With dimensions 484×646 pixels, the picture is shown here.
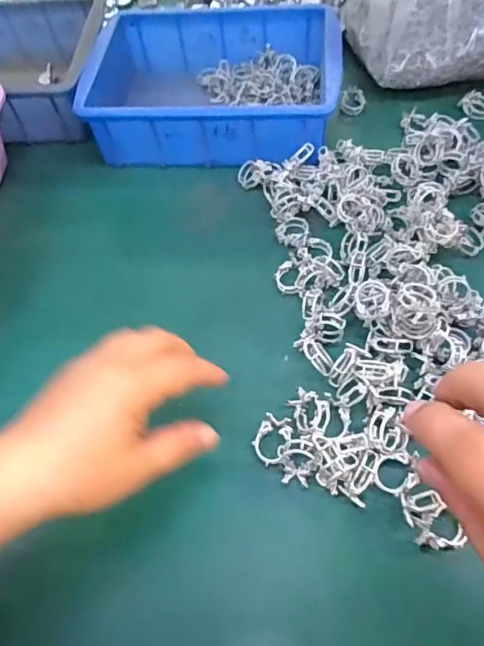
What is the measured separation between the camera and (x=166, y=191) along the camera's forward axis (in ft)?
1.560

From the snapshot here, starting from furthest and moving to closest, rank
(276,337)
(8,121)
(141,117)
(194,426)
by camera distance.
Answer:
1. (8,121)
2. (141,117)
3. (276,337)
4. (194,426)

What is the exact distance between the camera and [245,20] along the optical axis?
506mm

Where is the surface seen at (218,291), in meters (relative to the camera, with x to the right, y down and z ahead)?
(-0.020, -0.027, 0.408)

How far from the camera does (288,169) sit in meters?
0.439

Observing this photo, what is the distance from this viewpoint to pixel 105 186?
19.25 inches

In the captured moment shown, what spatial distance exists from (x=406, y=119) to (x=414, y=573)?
40.5 centimetres

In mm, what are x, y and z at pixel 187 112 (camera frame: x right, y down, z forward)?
(-50, -190, 430)

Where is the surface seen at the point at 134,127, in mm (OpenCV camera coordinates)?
(-100, -183, 445)

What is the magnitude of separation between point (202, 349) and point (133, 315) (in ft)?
0.230

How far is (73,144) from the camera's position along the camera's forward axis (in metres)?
0.520

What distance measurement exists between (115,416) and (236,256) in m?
0.220

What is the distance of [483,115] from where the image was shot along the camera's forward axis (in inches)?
18.85

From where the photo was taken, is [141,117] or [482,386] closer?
[482,386]

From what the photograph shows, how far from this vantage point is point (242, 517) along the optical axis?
1.043ft

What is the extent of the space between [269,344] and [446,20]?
0.364 meters

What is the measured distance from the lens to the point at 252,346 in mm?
380

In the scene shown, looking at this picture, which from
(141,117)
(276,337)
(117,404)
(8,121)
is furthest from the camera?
(8,121)

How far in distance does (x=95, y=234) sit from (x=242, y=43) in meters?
0.272

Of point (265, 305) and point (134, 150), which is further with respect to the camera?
point (134, 150)

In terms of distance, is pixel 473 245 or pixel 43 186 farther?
pixel 43 186

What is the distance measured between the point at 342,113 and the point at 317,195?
148 millimetres

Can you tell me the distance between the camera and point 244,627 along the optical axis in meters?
0.287
